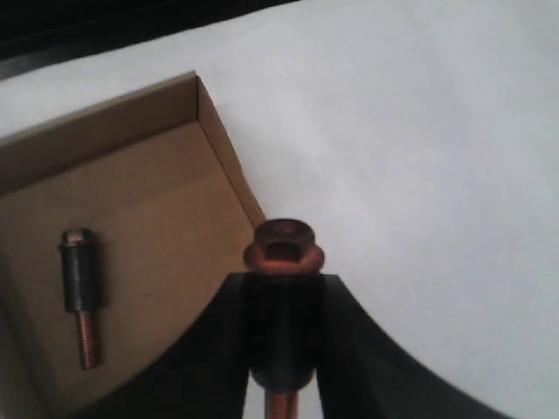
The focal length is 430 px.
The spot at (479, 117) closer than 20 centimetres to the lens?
no
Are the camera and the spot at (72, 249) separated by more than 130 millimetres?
yes
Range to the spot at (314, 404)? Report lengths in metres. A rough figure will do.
0.25 metres
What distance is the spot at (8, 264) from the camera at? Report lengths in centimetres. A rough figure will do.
24 centimetres
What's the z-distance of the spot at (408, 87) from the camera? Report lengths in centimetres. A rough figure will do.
35 centimetres
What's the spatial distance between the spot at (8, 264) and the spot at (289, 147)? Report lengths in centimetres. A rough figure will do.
18 centimetres
